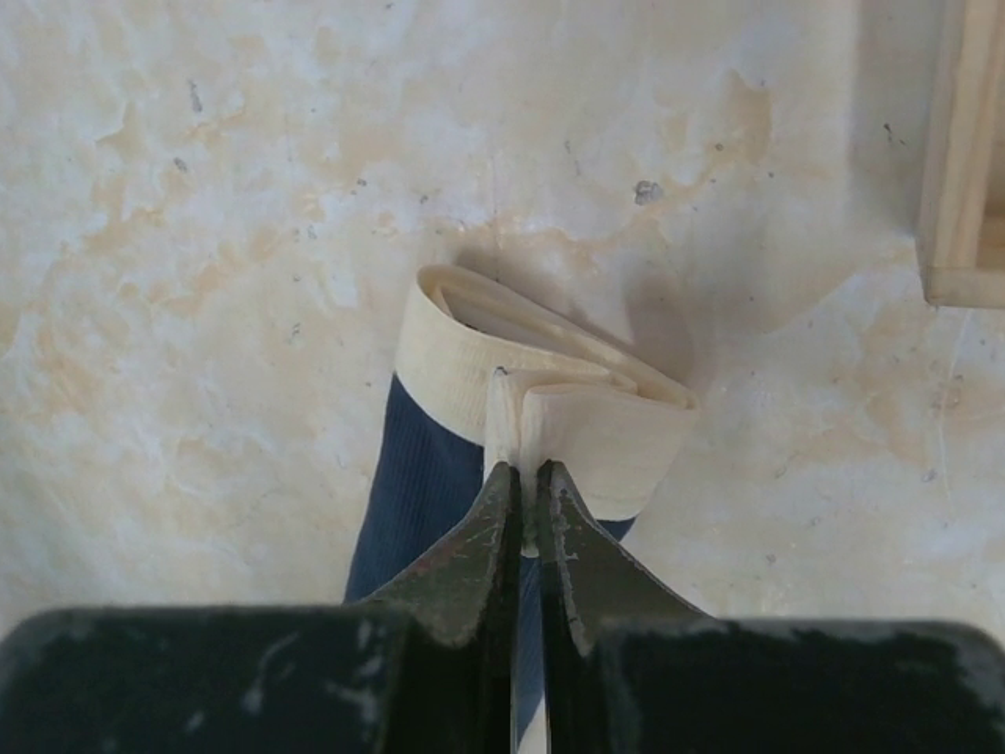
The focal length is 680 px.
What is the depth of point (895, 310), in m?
0.159
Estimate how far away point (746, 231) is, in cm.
16.6
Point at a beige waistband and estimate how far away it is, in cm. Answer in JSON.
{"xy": [512, 377], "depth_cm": 15.5}
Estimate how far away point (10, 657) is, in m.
0.032
